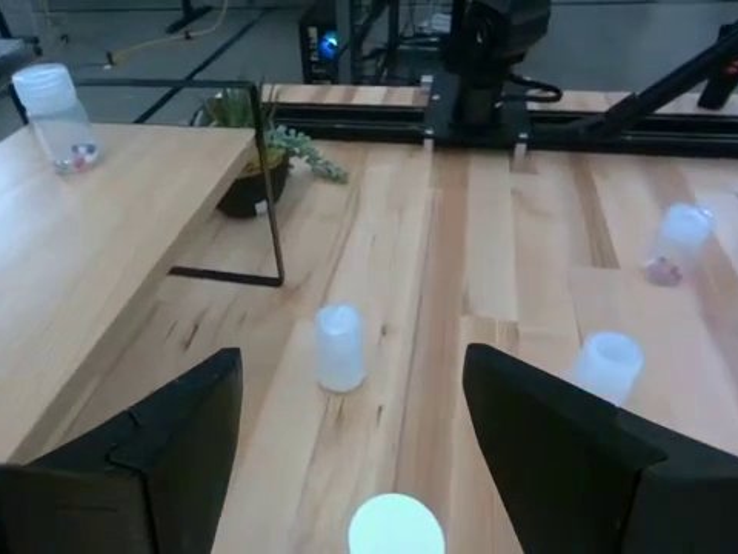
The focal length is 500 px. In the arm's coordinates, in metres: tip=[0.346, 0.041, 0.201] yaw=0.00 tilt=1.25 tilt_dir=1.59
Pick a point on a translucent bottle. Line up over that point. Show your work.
Translucent bottle: at (340, 350)
Spot straight below the gripper: below the picture
Gap right in the picture ≈ 0.003 m
Gap up in the picture ≈ 0.158 m
Picture right, in the arm's axes = (cos(yaw), sin(yaw)) = (cos(0.00), sin(0.00)) = (1.000, 0.000)
Picture up, in the arm's axes = (-sin(yaw), cos(yaw)) = (0.000, 1.000)
Move = gap right · picture right + gap up · picture up = 0.003 · (1.000, 0.000) + 0.158 · (0.000, 1.000) = (0.003, 0.158) m
Goal = tip + move = (0.346, 0.041) + (0.003, 0.158) = (0.349, 0.199) m
Length of the move = √(0.003² + 0.158²) = 0.158 m
Lined up to begin with (within 0.02 m)? 0.158 ≥ 0.02, so no
